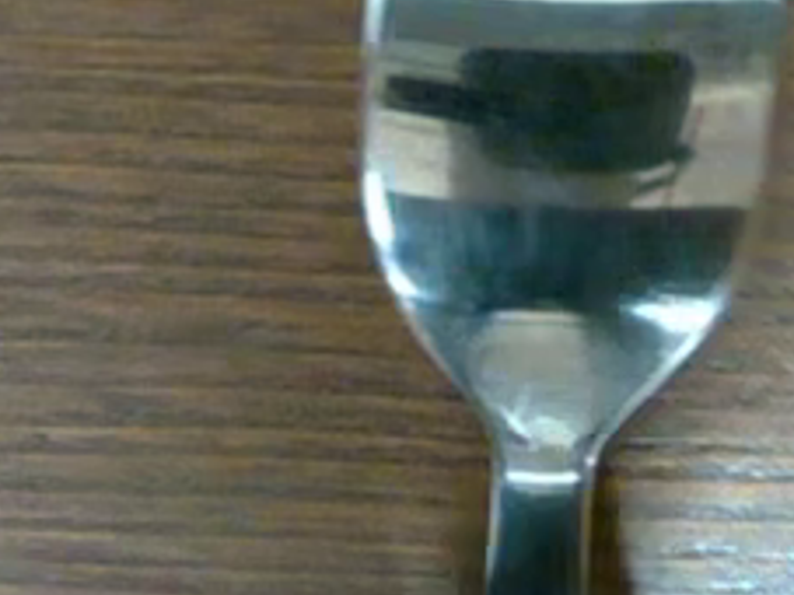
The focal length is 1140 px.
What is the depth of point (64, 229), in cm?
9.0
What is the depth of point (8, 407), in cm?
9.3
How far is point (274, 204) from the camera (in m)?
0.090
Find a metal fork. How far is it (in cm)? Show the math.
Location: (571, 12)
Opposite edges: (390, 280), (729, 280)
Size in the image = 729 - 390 = 339 px
True size: about 2.4 cm
Depth = focal length * true size / size in the image = 1140 * 2.4 / 339 = 8.1 cm
